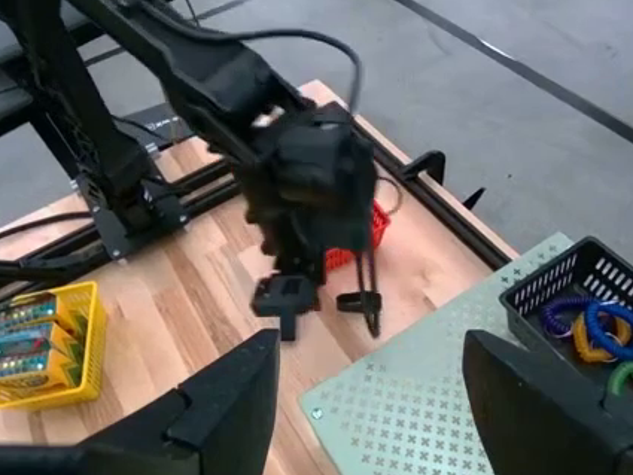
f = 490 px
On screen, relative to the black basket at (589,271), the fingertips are lower.
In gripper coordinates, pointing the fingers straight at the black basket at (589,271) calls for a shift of 23 cm right and 10 cm down.
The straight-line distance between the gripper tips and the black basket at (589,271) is 40 cm.
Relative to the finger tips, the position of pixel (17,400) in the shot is lower.
